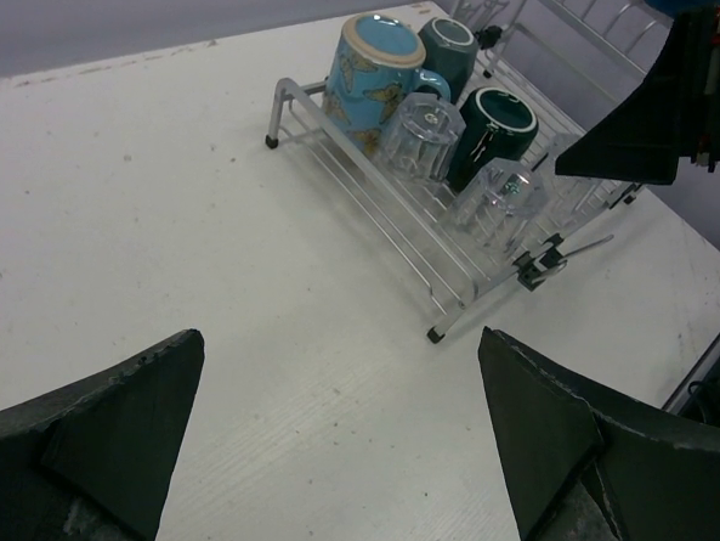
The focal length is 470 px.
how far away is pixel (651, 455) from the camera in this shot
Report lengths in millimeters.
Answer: Relative to the camera, pixel (651, 455) sits at a depth of 62 mm.
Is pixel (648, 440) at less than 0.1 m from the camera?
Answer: yep
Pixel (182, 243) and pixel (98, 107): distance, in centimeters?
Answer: Pixel (98, 107) lies at a distance from pixel (182, 243) of about 20.8 cm.
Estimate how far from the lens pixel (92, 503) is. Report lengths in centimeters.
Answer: The range from the camera to pixel (92, 503) is 8.6 cm.
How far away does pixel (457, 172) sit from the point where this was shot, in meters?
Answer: Pixel (457, 172) is at a depth of 0.509 m.
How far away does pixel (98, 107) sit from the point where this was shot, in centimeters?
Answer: The distance from the camera to pixel (98, 107) is 53.0 cm.
